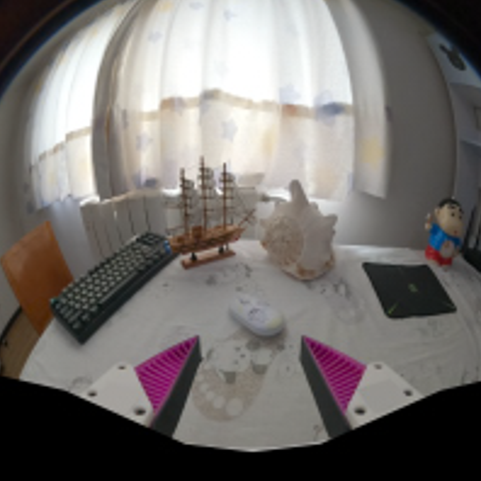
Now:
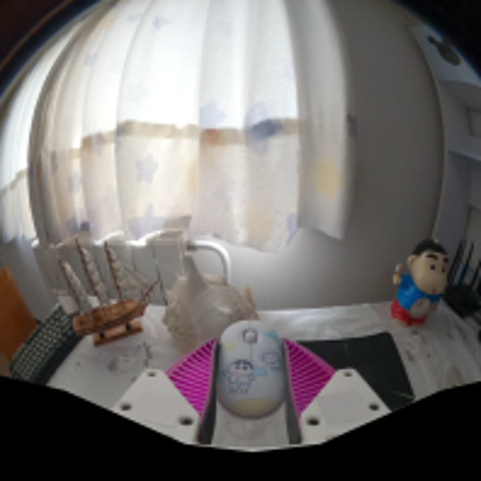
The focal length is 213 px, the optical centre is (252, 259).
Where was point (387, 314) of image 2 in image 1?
[423, 257]
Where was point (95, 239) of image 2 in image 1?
[171, 188]
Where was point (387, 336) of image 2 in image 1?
[426, 268]
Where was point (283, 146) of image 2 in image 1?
[345, 122]
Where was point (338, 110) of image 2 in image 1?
[379, 102]
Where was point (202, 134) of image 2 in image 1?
[283, 107]
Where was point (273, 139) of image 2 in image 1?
[338, 116]
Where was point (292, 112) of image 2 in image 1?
[349, 100]
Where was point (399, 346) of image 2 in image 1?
[436, 275]
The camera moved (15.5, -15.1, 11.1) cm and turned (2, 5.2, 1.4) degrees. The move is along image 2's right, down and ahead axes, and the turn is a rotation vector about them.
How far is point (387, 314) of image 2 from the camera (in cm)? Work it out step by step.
Same point in image 1: (423, 257)
Lens distortion: too large to triangulate
Depth ≈ 47.3 cm
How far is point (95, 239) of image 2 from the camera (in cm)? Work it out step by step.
Same point in image 1: (171, 188)
Lens distortion: too large to triangulate
Depth ≈ 56.6 cm
